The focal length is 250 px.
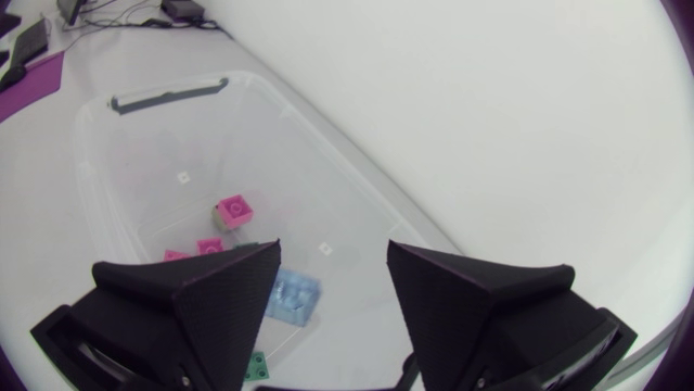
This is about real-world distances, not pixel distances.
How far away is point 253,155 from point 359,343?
272 mm

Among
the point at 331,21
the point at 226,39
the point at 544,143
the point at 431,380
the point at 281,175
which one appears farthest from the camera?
the point at 226,39

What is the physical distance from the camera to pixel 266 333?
0.772 feet

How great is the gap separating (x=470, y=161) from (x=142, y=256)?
56.4 centimetres

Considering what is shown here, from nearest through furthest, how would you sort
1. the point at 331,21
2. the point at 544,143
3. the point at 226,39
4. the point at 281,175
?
1. the point at 281,175
2. the point at 544,143
3. the point at 331,21
4. the point at 226,39

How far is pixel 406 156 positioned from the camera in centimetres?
52.6

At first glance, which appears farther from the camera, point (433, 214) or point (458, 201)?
point (433, 214)

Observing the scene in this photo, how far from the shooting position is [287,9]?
1.722ft

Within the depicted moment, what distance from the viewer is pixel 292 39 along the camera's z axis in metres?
0.56

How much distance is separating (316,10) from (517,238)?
2.326ft

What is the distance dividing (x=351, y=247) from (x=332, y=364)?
0.16m

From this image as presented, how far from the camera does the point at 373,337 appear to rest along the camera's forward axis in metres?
0.29

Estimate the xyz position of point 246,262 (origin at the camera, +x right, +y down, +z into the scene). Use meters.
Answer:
(-0.031, 0.027, 0.078)

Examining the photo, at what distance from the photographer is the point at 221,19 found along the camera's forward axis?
660mm

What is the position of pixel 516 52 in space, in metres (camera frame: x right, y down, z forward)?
(0.325, -0.236, 0.312)

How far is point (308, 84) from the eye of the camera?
58.8cm

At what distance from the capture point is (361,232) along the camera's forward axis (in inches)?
8.58

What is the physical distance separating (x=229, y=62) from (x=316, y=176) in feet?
1.75

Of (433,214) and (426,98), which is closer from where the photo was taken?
(426,98)

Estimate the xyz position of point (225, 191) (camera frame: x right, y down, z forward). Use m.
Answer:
(-0.150, 0.012, 0.307)

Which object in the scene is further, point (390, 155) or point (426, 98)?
point (390, 155)

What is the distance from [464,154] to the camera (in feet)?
1.48

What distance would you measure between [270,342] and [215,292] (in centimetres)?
23.1
